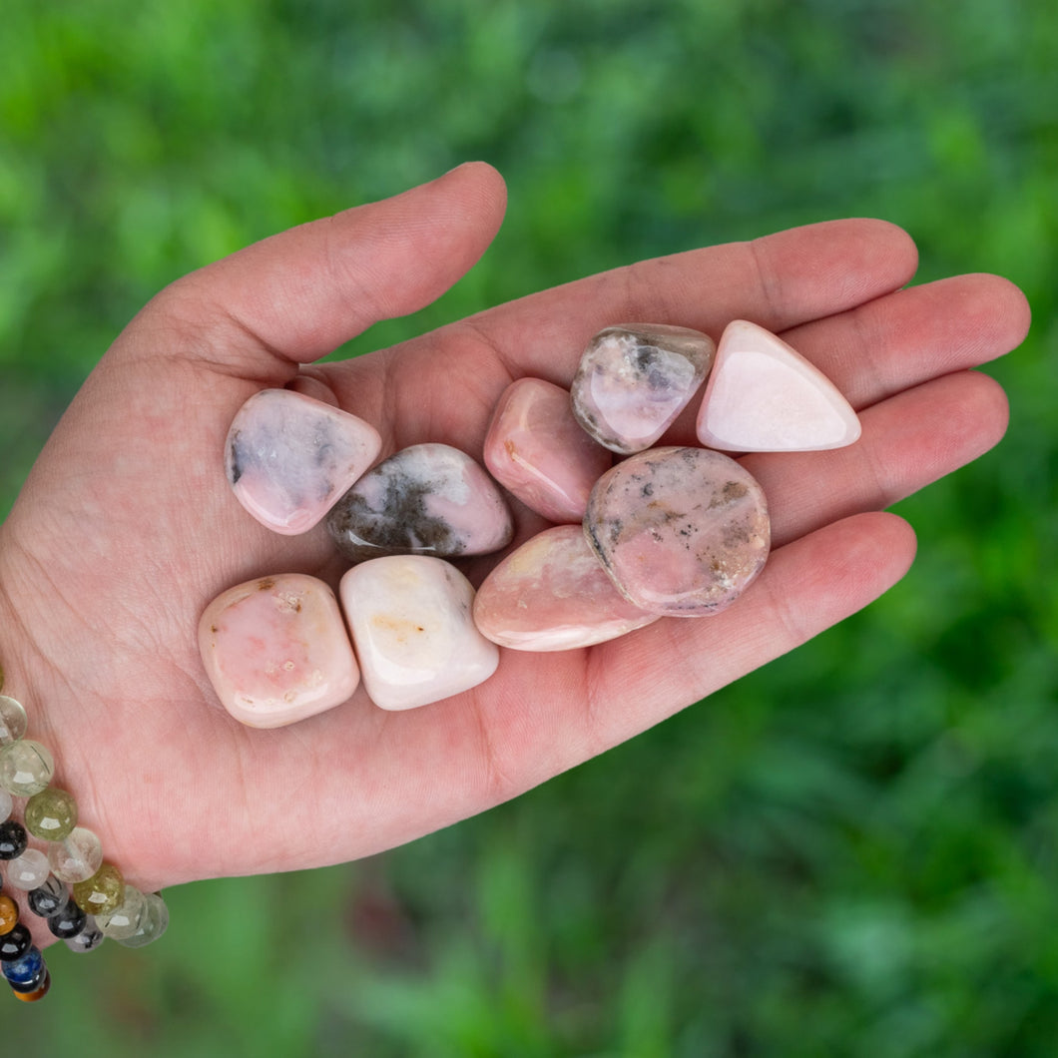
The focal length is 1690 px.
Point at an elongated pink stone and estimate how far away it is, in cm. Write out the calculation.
Position in the image: (552, 597)
Endpoints: (478, 595), (656, 614)
Span in pixels = sqrt((656 - 478)**2 + (614 - 595)**2) = 179 px
Real span ~ 2.9 cm
Distance = focal length * real span / span in pixels = 1690 * 2.9 / 179 = 27.4 cm
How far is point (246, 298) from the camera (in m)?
0.274
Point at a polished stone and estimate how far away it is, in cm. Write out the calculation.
Position in the image: (422, 507)
Endpoints: (327, 517), (505, 500)
Span in pixels = sqrt((505 - 327)**2 + (517 - 500)**2) = 179 px
Real span ~ 3.0 cm
Distance = focal length * real span / span in pixels = 1690 * 3.0 / 179 = 28.3 cm
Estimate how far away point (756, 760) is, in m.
0.332
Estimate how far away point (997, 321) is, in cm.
28.2
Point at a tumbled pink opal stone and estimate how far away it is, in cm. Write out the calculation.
Position in the image: (680, 530)
Endpoints: (588, 505), (766, 553)
Span in pixels = sqrt((766 - 588)**2 + (553 - 505)**2) = 184 px
Real span ~ 2.9 cm
Distance = focal length * real span / span in pixels = 1690 * 2.9 / 184 = 26.6 cm
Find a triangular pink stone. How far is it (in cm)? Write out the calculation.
Position in the image: (770, 398)
Endpoints: (712, 370), (856, 438)
Span in pixels = sqrt((856 - 712)**2 + (438 - 370)**2) = 159 px
Real span ~ 2.6 cm
Distance = focal length * real span / span in pixels = 1690 * 2.6 / 159 = 27.6 cm
